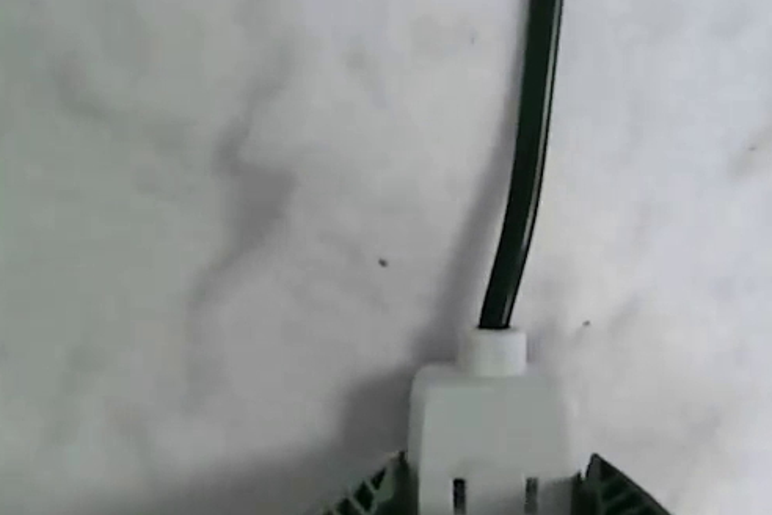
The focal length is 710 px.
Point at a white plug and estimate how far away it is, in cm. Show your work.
Pixel: (490, 454)
Edge pixels: (418, 490), (572, 488)
Size in pixels = √((572 - 418)² + (490 - 488)²) = 154 px
Physical size ≈ 2.5 cm
Distance = focal length × physical size / size in pixels = 710 × 2.5 / 154 = 11.5 cm
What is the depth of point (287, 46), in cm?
10.9
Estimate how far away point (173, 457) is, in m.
0.127
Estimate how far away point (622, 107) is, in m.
0.120
